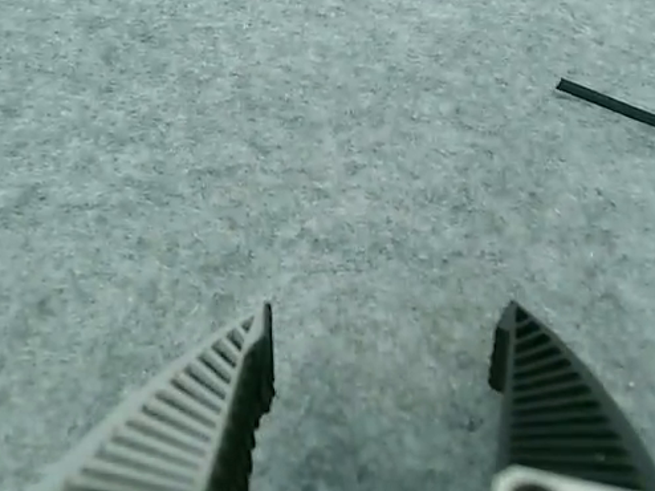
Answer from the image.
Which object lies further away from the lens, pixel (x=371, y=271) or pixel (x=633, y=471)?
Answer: pixel (x=371, y=271)
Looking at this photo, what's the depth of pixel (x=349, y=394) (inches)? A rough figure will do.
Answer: 6
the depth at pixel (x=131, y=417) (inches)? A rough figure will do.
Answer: 4
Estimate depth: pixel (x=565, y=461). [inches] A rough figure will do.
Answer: 3
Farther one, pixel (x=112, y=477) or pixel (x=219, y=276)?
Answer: pixel (x=219, y=276)
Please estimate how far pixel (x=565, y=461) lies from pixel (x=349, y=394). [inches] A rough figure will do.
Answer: 3
